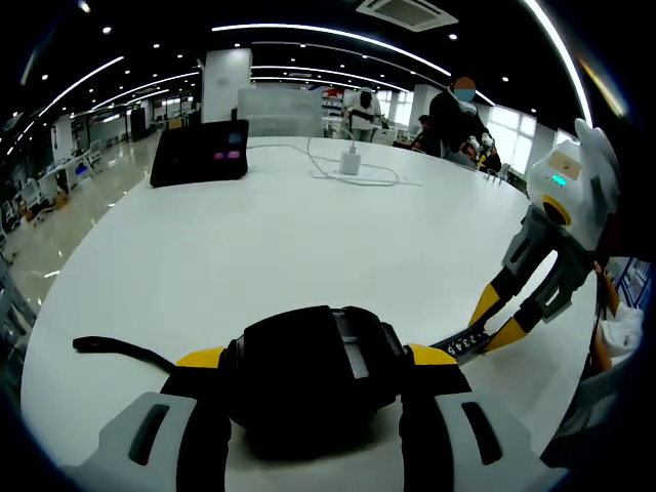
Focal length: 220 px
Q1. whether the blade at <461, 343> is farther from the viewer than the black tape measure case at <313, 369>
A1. Yes

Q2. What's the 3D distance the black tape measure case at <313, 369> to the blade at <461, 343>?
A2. Around 153 millimetres.

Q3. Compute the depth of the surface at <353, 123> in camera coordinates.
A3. Approximately 2435 millimetres.

